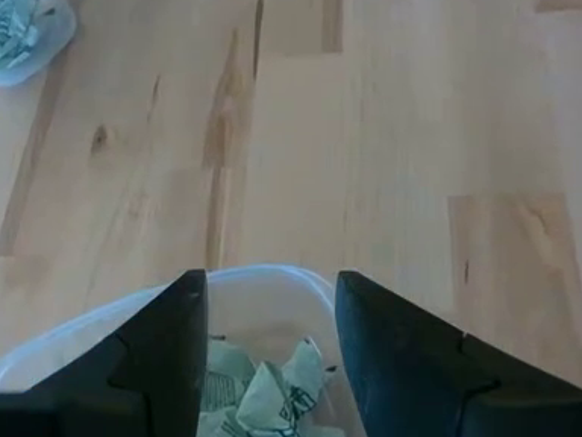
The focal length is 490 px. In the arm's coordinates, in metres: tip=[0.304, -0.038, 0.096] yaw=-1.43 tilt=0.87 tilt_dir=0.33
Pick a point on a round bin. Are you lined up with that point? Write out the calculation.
Round bin: pixel (270, 301)
Going straight down, the gripper lands at: (303, 360)
Error right in the picture ~ -0.013 m
Error up in the picture ~ 0.028 m
Picture right, in the arm's axes = (cos(yaw), sin(yaw)) = (cos(-1.43), sin(-1.43)) = (0.140, -0.990)
Picture up, in the arm's axes = (-sin(yaw), cos(yaw)) = (0.990, 0.140)
Move = error right * picture right + error up * picture up = -0.013 * (0.140, -0.990) + 0.028 * (0.990, 0.140) = (0.026, 0.017) m
Goal = tip + move = (0.304, -0.038) + (0.026, 0.017) = (0.330, -0.021) m
Distance to move = sqrt(0.026**2 + 0.017**2) = 0.031 m
Lined up (within 0.02 m)? 0.031 >= 0.02, so no
